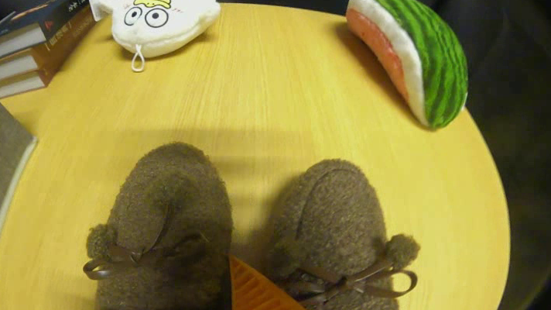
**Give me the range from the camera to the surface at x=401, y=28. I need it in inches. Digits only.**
10.0

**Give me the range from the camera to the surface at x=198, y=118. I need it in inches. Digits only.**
9.9

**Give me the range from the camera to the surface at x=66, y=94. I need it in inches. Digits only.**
9.7

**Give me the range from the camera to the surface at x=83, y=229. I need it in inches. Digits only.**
6.4

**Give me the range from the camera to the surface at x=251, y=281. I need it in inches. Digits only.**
4.4

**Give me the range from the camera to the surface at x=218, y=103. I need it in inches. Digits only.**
10.5

